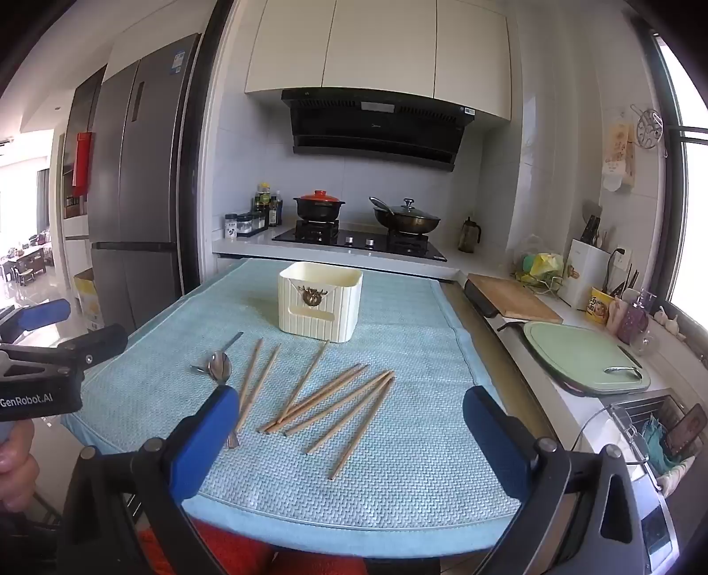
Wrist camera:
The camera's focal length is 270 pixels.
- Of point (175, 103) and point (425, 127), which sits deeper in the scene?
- Point (425, 127).
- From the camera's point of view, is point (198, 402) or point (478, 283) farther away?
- Point (478, 283).
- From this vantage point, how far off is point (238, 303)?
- 68.0 centimeters.
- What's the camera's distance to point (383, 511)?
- 24.0 centimeters.
